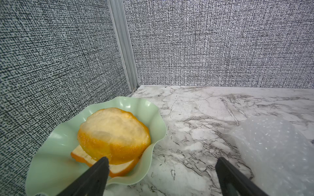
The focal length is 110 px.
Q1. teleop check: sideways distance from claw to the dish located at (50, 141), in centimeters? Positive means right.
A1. -20.5

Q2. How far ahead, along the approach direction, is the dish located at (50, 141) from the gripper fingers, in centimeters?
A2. 8.8

